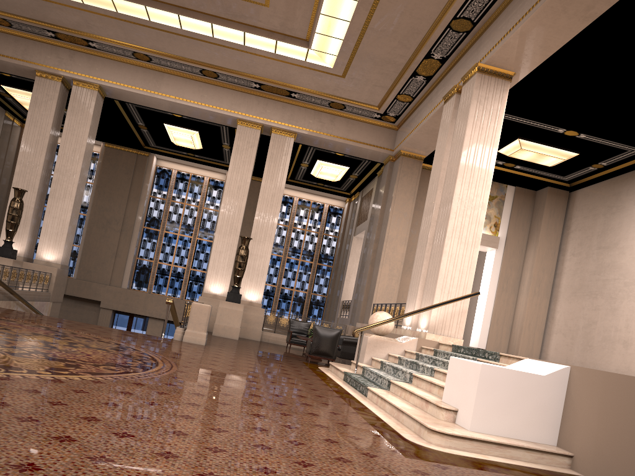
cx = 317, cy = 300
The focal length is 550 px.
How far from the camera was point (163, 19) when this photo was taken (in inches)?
517

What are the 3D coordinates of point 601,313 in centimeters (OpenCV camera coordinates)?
(748, 35, 1437)

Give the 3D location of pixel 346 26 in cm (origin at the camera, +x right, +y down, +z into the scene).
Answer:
(63, -596, 1187)

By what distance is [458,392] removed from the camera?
5731 millimetres

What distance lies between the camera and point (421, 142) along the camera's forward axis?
15.2m

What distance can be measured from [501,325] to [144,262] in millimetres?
14484

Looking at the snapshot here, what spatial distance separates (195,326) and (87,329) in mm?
2066

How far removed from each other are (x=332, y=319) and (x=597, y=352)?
10521 millimetres

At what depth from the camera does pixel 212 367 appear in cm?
753

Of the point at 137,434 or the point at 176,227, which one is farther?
the point at 176,227

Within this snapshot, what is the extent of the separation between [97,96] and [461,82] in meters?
10.4

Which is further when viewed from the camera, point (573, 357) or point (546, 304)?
point (546, 304)

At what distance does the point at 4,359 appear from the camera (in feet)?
16.8

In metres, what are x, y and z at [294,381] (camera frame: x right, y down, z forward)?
(-0.33, 1.16, 7.81)

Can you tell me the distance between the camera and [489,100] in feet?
34.5

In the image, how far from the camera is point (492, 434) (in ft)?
17.5

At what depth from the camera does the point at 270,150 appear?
16.4 meters

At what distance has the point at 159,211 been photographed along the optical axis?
75.7ft

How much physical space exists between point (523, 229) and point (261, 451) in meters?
15.9

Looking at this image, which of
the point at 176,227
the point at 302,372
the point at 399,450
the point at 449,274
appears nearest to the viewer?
the point at 399,450

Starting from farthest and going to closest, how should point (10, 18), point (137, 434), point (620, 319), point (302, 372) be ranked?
1. point (10, 18)
2. point (620, 319)
3. point (302, 372)
4. point (137, 434)

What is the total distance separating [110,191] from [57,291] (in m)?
7.81

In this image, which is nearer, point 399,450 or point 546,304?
point 399,450
